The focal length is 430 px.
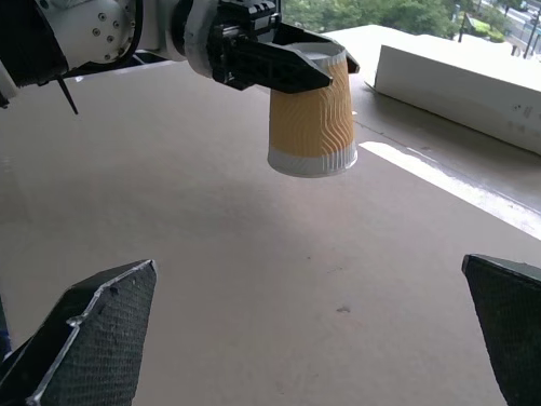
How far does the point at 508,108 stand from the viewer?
17.32 inches

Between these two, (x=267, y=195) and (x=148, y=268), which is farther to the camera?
(x=267, y=195)

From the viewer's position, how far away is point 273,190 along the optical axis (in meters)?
0.366

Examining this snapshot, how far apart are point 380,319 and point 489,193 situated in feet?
0.581

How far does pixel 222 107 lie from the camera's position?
0.525 meters

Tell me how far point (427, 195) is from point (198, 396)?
0.799 feet

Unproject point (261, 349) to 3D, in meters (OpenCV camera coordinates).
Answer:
(-0.005, 0.082, 0.234)

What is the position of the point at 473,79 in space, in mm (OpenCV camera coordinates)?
(220, -134, 466)

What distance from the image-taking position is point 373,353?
22.8 centimetres

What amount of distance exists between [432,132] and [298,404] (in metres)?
0.349

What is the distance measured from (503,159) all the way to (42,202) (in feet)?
1.373

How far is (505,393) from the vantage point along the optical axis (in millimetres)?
82

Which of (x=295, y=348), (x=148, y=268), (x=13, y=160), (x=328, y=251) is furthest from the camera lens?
(x=13, y=160)

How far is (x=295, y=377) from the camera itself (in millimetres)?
218

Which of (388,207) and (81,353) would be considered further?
(388,207)

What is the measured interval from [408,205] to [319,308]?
0.134 metres

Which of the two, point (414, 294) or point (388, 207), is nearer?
point (414, 294)

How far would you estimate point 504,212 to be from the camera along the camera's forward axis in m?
0.332

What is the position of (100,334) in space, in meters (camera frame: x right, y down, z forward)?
(-0.029, 0.022, 0.071)

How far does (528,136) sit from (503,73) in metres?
0.083

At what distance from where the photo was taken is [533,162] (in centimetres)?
39.7

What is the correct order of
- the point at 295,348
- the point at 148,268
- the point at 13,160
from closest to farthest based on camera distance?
the point at 148,268
the point at 295,348
the point at 13,160

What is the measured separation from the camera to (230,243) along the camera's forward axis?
311mm
